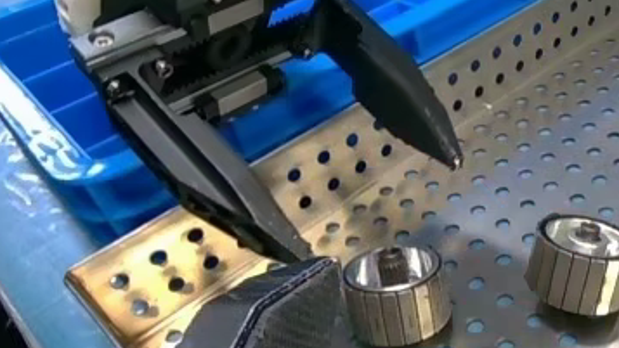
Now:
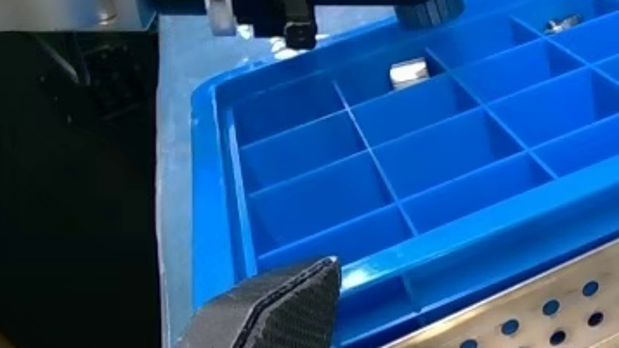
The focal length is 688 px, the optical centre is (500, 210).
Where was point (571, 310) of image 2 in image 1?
[367, 143]
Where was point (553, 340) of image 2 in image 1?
[357, 170]
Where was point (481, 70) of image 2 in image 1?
out of view
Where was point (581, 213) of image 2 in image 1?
hidden
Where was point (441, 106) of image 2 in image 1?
hidden
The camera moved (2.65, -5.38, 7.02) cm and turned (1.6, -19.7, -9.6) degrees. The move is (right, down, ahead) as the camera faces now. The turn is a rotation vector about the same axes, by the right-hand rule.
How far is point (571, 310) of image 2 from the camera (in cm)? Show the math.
Same point in image 1: (367, 143)
Lens distortion: small
With the camera's turn undone = (367, 143) rotated by (-1.6, 19.7, 9.6) degrees = (616, 161)
Shift in y = 161 - 310 = -149 px
Pixels from centre = 161 - 210 = -49 px
Depth = (focal length * move down - pixels from centre * move ahead) / shift = (688 * (-5.38) - (-49) * 7.02) / (-149) = (-3701.44 - (-343.98)) / (-149) = -3357.46 / (-149) = 22.5 cm
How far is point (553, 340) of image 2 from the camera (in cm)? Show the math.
Same point in image 1: (357, 170)
Lens distortion: small
With the camera's turn undone = (357, 170) rotated by (-1.6, 19.7, 9.6) degrees = (602, 186)
Shift in y = 186 - 340 = -154 px
Pixels from centre = 186 - 210 = -24 px
Depth = (focal length * move down - pixels from centre * move ahead) / shift = (688 * (-5.38) - (-24) * 7.02) / (-154) = (-3701.44 - (-168.48)) / (-154) = -3532.96 / (-154) = 22.9 cm
